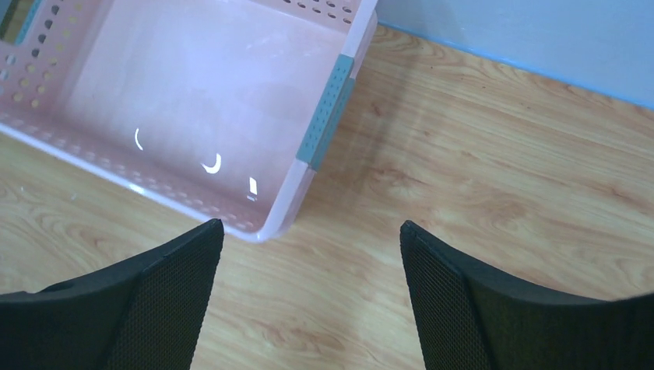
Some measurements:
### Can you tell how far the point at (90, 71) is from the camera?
around 0.357 metres

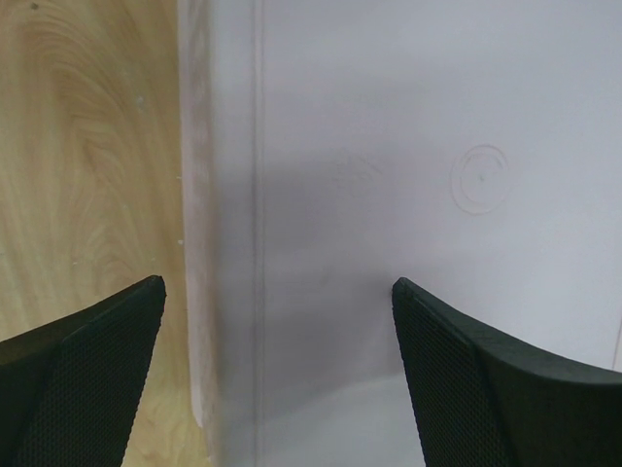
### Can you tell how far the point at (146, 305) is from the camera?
around 0.130 metres

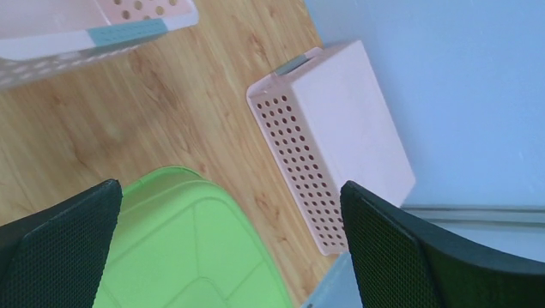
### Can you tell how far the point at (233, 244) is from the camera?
around 0.384 metres

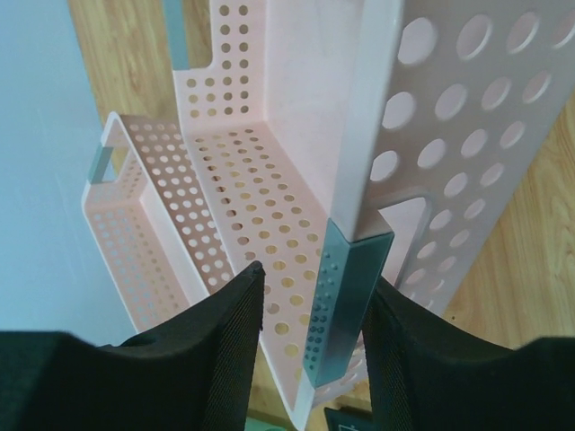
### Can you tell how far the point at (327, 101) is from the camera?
around 0.265 metres

